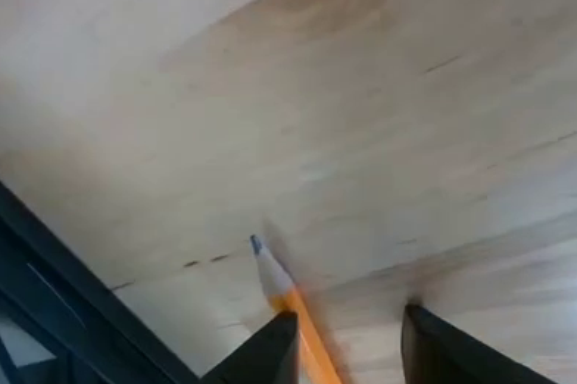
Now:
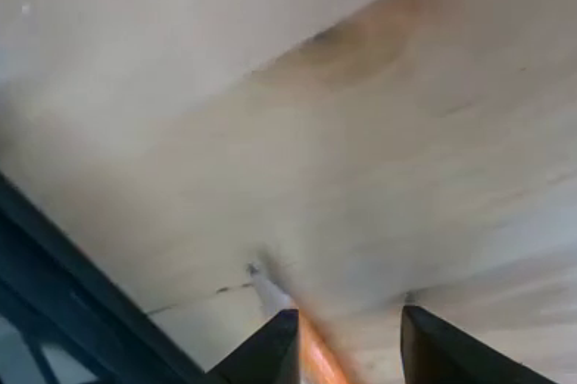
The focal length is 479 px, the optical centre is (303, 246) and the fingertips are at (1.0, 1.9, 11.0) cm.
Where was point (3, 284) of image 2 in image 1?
out of view
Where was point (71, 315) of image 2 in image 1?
[26, 287]
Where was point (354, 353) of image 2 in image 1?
[332, 332]
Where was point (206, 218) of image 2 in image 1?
[182, 183]
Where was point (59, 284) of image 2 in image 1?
[14, 254]
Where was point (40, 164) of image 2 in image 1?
out of view
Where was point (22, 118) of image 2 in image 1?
out of view
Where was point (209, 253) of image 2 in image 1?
[186, 221]
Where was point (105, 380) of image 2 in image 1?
[61, 358]
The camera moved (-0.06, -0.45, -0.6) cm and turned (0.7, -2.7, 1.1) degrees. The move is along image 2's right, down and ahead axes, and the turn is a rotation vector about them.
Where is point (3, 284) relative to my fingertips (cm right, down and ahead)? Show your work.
Same point in image 1: out of view, so can't triangulate
Depth ~ 11.7 cm
Right of the camera = (x - centre x) * depth / focal length = (3 - 303) * 11.7 / 479 = -7.3 cm
Down from the camera = (y - centre y) * depth / focal length = (284 - 246) * 11.7 / 479 = 0.9 cm
Offset = (right, down, depth) - fingertips = (-7.3, 0.9, 11.7) - (1.0, 1.9, 11.0) = (-8.3, -1.0, 0.7) cm
Between the fingers? no
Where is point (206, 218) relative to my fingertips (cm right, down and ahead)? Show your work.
Same point in image 1: (182, 183)
Lens distortion: small
Without the rotation = (182, 183) rotated by (-0.7, 2.7, -1.1) degrees = (205, 192)
Shift in y = 192 - 218 = -26 px
Pixels from centre = 192 - 246 = -54 px
Depth = (focal length * move down - pixels from centre * move ahead) / shift = (479 * (-0.45) - (-54) * (-0.6)) / (-26) = (-215.55 - 32.4) / (-26) = -247.95 / (-26) = 9.5 cm
Right of the camera = (x - centre x) * depth / focal length = (206 - 303) * 9.5 / 479 = -1.9 cm
Down from the camera = (y - centre y) * depth / focal length = (218 - 246) * 9.5 / 479 = -0.6 cm
Offset = (right, down, depth) - fingertips = (-1.9, -0.6, 9.5) - (1.0, 1.9, 11.0) = (-2.9, -2.5, -1.5) cm
Between the fingers? no
